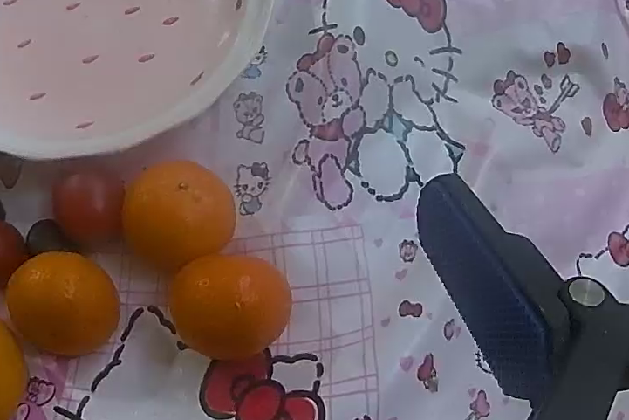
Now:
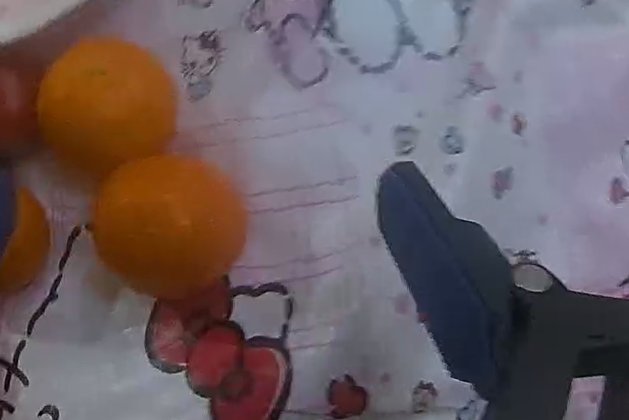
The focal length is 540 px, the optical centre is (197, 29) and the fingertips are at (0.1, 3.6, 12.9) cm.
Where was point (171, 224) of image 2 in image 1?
[243, 299]
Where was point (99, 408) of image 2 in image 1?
out of view
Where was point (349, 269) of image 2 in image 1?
[364, 343]
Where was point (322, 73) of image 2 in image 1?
[347, 200]
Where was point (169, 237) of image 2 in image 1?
[240, 309]
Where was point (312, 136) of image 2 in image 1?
[338, 246]
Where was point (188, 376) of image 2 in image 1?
out of view
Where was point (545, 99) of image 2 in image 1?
[516, 223]
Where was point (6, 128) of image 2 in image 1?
[90, 225]
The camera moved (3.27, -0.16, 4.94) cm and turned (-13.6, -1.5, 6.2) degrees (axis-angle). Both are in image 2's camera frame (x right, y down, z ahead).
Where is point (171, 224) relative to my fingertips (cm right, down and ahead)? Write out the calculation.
In image 1: (243, 299)
Lens distortion: too large to triangulate
Depth ≈ 13.0 cm
Right of the camera ≈ -0.6 cm
Down from the camera ≈ 4.9 cm
From the fingertips = (right, down, depth) − fingertips = (-0.6, 4.9, 13.0) − (0.1, 3.6, 12.9) = (-0.7, 1.3, 0.1) cm
Between the fingers? maybe
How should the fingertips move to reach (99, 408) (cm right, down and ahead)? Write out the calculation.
In image 1: out of view, so can't triangulate
Depth ≈ 12.3 cm
Right of the camera ≈ -2.7 cm
Down from the camera ≈ 10.7 cm
From the fingertips = (right, down, depth) − fingertips = (-2.7, 10.7, 12.3) − (0.1, 3.6, 12.9) = (-2.8, 7.1, -0.6) cm
Between the fingers? no
